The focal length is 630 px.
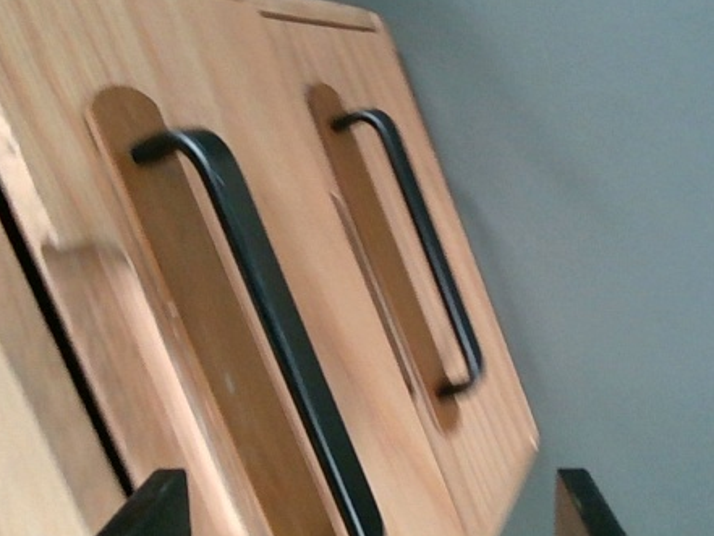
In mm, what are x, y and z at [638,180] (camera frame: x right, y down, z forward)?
(183, -57, 391)

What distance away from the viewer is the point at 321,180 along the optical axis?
0.986ft

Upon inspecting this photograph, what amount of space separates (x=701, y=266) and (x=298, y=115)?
273 millimetres

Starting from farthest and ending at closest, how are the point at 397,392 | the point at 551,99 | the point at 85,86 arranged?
the point at 551,99
the point at 397,392
the point at 85,86

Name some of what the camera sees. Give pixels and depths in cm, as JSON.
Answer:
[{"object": "top drawer", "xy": [59, 122], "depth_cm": 18.5}]

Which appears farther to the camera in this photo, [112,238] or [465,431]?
[465,431]

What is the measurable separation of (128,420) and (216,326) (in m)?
0.04

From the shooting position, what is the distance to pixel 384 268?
12.80 inches

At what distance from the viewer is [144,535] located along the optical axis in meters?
0.12

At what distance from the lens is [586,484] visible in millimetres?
123

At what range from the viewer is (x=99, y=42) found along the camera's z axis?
208 millimetres

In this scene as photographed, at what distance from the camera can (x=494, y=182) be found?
1.439 ft

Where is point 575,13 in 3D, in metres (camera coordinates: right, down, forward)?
(0.138, -0.161, 0.382)

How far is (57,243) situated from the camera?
17.4 cm

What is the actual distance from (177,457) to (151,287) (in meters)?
0.05

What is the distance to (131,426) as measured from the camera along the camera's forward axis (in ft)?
0.60

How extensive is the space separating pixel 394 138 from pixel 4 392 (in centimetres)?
22.2
